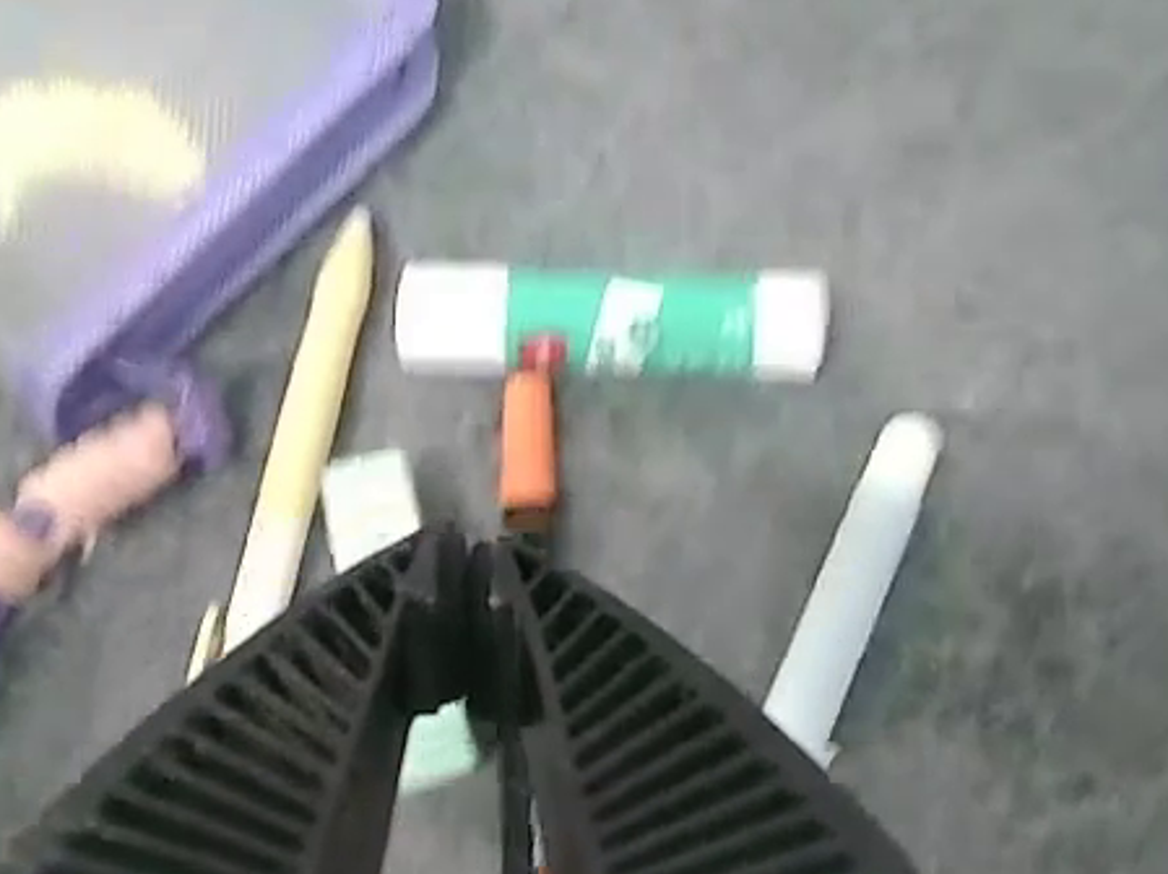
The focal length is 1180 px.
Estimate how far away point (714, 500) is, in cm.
22.6
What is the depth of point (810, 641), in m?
0.209
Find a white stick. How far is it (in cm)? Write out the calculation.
Location: (854, 570)
Edge pixels: (821, 572), (887, 595)
Size in the image = √((887 - 821)² + (595 - 572)²) = 70 px
Real size ≈ 1.2 cm
Depth = focal length · real size / size in the image = 1180 · 1.2 / 70 = 20.2 cm
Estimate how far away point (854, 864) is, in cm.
8.3
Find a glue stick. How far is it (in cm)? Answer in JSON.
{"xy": [612, 321], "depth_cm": 22.4}
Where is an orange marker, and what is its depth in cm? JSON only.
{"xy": [529, 440], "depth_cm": 22.5}
